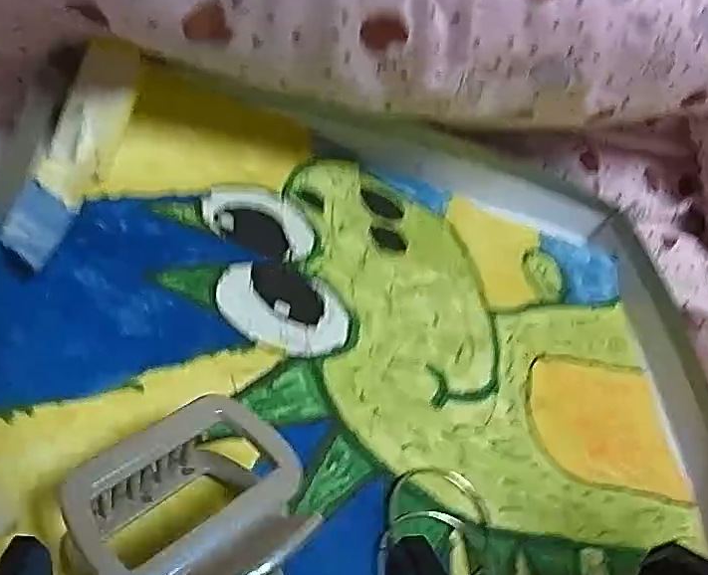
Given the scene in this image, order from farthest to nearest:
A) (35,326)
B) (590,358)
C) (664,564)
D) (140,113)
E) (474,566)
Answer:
(590,358)
(140,113)
(474,566)
(35,326)
(664,564)

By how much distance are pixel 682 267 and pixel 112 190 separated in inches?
15.22

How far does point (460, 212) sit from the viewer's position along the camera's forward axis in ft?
1.10

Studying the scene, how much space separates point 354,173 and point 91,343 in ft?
0.55

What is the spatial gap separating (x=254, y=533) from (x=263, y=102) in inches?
8.10

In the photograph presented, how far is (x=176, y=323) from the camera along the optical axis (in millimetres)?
205

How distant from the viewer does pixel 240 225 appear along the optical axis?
25.2 centimetres

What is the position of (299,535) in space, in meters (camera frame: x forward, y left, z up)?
(0.140, 0.012, -0.060)

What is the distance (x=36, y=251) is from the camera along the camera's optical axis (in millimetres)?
172

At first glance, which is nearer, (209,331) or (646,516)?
(209,331)

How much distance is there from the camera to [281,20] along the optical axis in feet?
0.67

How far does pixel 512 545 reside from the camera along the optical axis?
212mm

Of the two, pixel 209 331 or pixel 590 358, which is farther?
pixel 590 358

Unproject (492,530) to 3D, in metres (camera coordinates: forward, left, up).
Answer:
(0.212, -0.055, -0.087)

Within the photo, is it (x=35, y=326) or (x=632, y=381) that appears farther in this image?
(x=632, y=381)

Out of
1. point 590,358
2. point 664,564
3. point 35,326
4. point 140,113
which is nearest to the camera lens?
point 664,564

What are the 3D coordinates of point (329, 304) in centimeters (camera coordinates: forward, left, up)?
(24.6, 1.0, -0.7)

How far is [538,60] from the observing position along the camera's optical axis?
24.5cm

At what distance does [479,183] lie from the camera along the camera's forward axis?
0.34m

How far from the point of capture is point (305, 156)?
29.5cm

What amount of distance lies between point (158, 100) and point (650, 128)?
0.34 metres

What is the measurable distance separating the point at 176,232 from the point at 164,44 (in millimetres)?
75

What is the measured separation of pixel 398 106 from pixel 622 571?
0.22 meters
